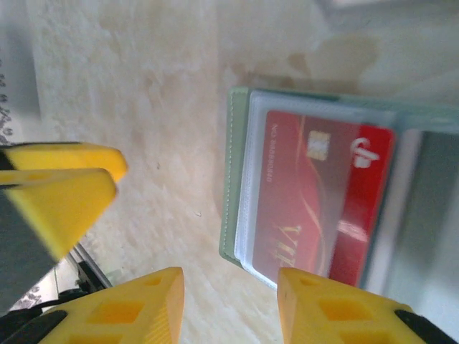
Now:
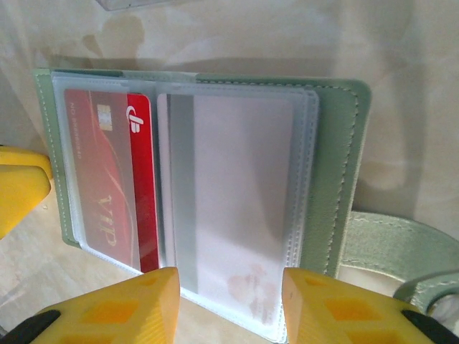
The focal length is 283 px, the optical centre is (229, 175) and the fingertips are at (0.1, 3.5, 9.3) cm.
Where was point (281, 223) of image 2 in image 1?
out of view
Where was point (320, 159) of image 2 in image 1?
out of view
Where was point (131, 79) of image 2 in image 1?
[371, 109]
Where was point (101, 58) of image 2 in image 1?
[308, 79]
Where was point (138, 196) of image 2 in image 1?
[342, 234]
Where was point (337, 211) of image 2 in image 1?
out of view
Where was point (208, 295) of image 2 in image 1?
out of view
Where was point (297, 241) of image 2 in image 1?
out of view
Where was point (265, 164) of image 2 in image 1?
out of view
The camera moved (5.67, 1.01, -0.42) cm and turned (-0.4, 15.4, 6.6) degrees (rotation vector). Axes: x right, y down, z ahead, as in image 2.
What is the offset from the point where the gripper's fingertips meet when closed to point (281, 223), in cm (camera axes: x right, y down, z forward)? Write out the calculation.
Same point in image 1: out of view, so can't triangulate
Depth ≈ 9.6 cm
Right of the camera = (x - centre x) × depth / focal length = (281 - 229) × 9.6 / 283 = 1.8 cm
Down from the camera = (y - centre y) × depth / focal length = (223 - 175) × 9.6 / 283 = 1.6 cm
Offset = (right, down, depth) - fingertips = (1.8, 1.6, 9.6) - (0.1, 3.5, 9.3) = (1.7, -1.9, 0.3) cm
Between the fingers? maybe
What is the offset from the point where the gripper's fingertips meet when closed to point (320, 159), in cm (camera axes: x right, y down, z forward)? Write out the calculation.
Same point in image 1: out of view, so can't triangulate
Depth ≈ 8.6 cm
Right of the camera = (x - centre x) × depth / focal length = (320 - 229) × 8.6 / 283 = 2.8 cm
Down from the camera = (y - centre y) × depth / focal length = (159 - 175) × 8.6 / 283 = -0.5 cm
Offset = (right, down, depth) - fingertips = (2.8, -0.5, 8.6) - (0.1, 3.5, 9.3) = (2.7, -4.0, -0.7) cm
Between the fingers? no
